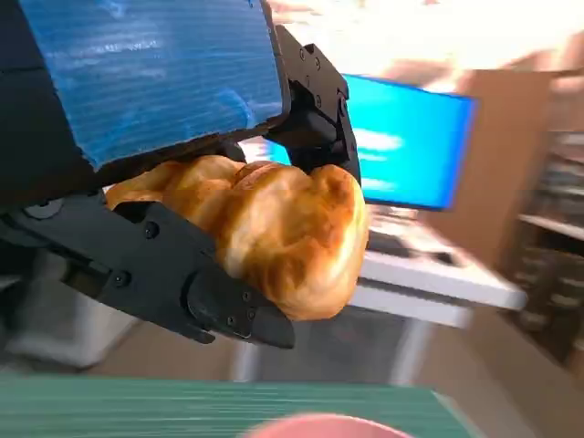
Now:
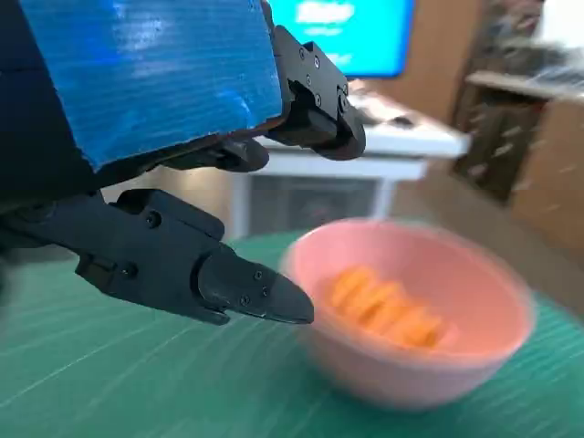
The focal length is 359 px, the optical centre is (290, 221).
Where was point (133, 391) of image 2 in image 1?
out of view
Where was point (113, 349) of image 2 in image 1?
out of view
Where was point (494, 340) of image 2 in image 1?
out of view
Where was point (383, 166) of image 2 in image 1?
[417, 305]
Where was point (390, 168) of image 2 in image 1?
[424, 309]
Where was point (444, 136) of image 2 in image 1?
[490, 282]
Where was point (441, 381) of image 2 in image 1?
out of view
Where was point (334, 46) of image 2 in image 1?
[374, 173]
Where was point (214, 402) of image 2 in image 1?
out of view
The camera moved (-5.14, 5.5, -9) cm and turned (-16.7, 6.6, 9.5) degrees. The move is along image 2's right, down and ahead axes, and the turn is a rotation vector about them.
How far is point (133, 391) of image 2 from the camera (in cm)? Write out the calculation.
Match in image 1: out of view, so can't triangulate
Depth: about 29.3 cm
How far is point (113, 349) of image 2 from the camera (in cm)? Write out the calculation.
Match in image 1: out of view, so can't triangulate
Depth: about 33.0 cm
